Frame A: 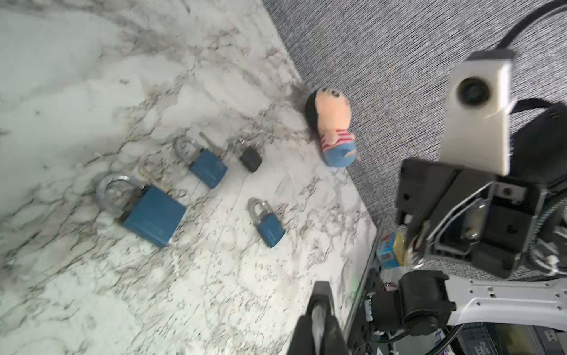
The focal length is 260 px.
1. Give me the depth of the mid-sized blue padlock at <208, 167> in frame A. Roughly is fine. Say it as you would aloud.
Thirty-two centimetres.
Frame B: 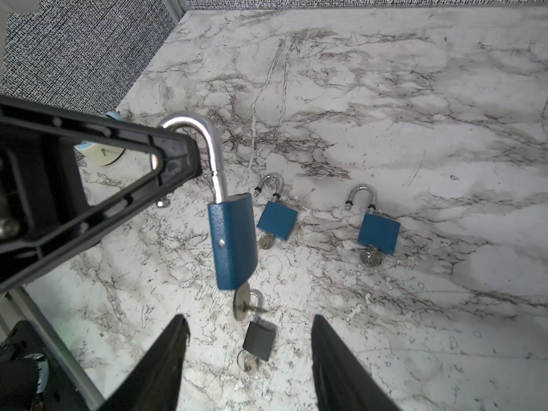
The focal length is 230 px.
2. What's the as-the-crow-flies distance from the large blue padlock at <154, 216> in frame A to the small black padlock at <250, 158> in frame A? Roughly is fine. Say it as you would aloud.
Seventeen centimetres.
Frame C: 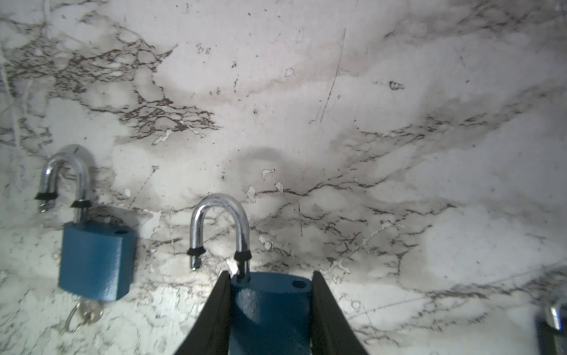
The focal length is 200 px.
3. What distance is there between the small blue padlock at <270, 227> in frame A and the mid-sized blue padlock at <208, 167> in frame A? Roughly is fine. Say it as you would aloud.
Eleven centimetres.
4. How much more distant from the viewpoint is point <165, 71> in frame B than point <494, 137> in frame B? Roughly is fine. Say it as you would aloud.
Twenty-one centimetres.
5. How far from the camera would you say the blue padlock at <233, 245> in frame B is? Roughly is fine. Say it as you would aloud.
Nine centimetres.
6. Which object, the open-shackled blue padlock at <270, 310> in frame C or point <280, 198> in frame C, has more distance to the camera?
Point <280, 198> in frame C.
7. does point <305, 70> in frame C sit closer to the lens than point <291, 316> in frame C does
No.
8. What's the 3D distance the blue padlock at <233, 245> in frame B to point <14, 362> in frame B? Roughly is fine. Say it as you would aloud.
Forty-two centimetres.
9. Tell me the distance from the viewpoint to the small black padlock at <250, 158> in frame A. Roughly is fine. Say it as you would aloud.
Thirty-nine centimetres.
